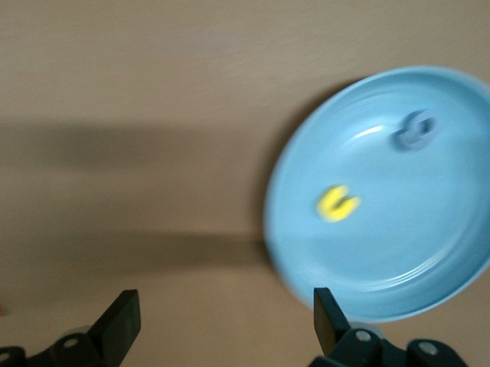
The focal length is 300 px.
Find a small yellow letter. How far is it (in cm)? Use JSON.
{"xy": [337, 204], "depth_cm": 22.9}
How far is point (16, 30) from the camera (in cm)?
18.2
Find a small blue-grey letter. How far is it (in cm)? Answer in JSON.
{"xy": [414, 130], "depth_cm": 21.8}
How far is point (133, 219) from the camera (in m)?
0.222
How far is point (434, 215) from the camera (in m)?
0.246
